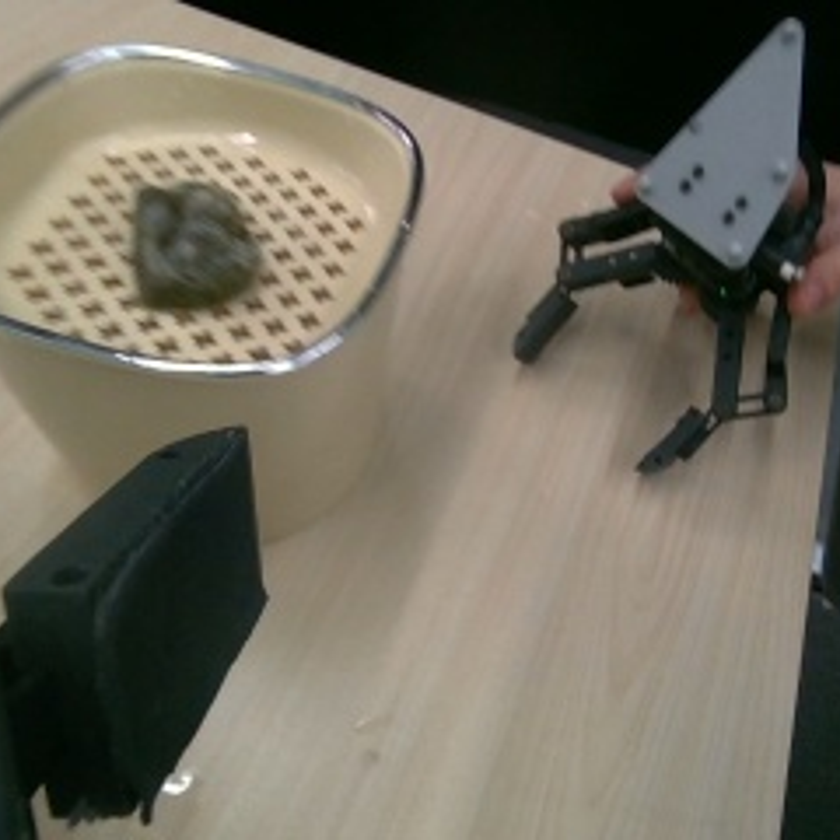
- What's the actual width across the soaked tea bag at column 197, row 253?
(A) 1.5 in
(B) 0.7 in
- A
- Distance between the soaked tea bag at column 197, row 253 and the perforated insert at column 68, row 292 please
(A) 1.8 in
(B) 6.3 in
(C) 0.9 in
(D) 3.3 in
- A
